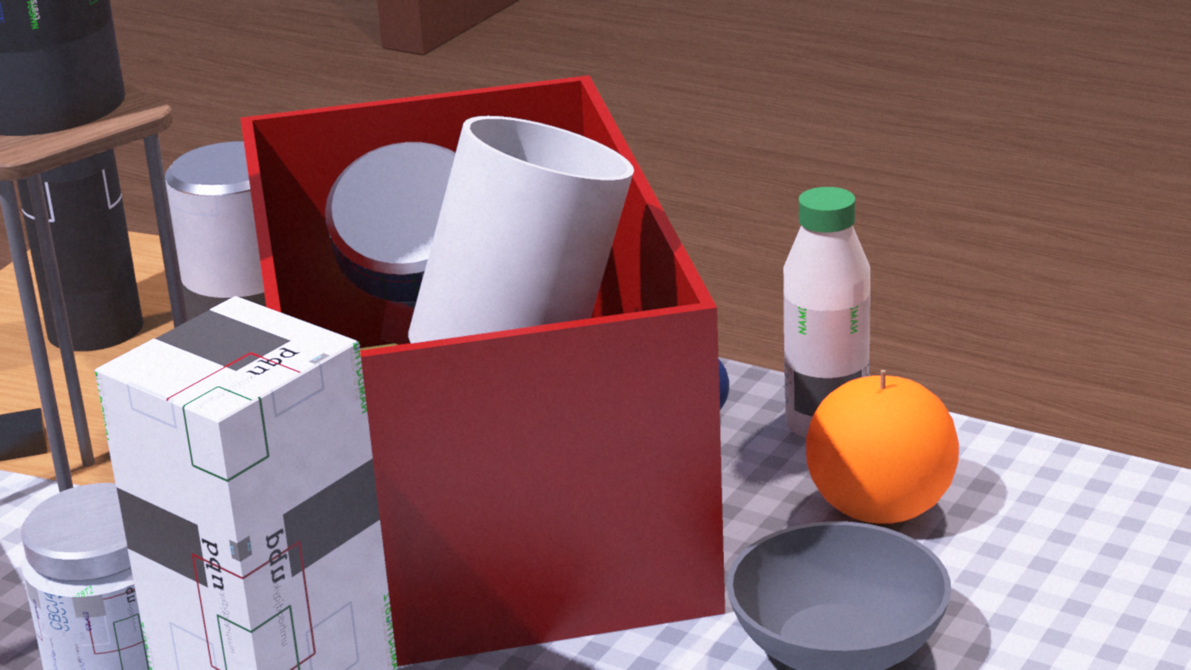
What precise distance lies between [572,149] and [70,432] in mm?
380

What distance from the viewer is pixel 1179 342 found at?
258.2 centimetres

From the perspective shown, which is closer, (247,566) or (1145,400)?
(247,566)

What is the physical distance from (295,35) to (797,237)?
2661mm

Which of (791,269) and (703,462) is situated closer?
(703,462)

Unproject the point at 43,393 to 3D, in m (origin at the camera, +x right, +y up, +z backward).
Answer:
(-0.260, -0.027, -1.003)

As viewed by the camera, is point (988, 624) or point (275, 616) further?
point (988, 624)

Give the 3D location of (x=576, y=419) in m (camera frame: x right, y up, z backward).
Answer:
(-0.009, -0.039, -0.979)

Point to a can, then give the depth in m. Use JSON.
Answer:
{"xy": [388, 217], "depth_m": 1.108}

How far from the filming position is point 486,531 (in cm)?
99.7

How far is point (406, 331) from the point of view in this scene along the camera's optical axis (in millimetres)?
1124

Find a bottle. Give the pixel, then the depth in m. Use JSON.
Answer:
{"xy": [824, 305], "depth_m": 1.145}

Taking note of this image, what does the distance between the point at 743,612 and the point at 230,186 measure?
0.453 metres

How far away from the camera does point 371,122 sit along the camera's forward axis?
120.7cm

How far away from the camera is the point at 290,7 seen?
12.546 feet

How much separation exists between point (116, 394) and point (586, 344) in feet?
0.717

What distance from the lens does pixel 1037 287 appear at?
272.5cm

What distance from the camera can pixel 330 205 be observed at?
111.5 centimetres

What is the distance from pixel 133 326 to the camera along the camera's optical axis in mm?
1335
